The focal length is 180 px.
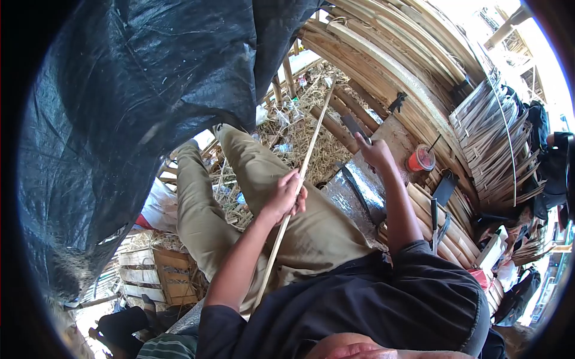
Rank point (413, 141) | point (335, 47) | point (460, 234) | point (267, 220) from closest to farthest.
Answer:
point (267, 220)
point (460, 234)
point (335, 47)
point (413, 141)

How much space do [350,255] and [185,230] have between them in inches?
17.62

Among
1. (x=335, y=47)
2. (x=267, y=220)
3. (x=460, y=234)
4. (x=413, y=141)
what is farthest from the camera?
(x=413, y=141)

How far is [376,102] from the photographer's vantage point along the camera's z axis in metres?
0.687

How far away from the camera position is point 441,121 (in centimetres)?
50.5

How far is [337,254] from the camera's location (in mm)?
395

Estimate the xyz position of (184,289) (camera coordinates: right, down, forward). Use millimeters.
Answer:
(-731, 708, 839)

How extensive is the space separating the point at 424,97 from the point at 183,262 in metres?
1.501

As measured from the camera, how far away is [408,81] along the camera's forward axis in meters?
0.494

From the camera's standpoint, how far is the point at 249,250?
368 mm

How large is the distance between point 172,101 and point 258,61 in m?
0.265

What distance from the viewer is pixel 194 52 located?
27.0cm

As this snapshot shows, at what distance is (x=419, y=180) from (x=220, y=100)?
750 millimetres

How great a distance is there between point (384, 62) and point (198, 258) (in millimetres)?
857

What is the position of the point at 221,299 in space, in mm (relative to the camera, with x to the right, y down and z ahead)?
(-161, 249, 290)

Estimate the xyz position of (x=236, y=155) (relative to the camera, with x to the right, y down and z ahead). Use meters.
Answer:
(-0.212, -0.076, 0.587)

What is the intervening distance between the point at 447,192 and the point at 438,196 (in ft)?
0.228

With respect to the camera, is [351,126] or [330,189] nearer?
[351,126]

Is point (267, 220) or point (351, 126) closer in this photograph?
point (267, 220)

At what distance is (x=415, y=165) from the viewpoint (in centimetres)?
56.7

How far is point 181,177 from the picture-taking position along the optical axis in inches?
23.71

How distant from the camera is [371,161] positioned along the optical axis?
1.451 feet
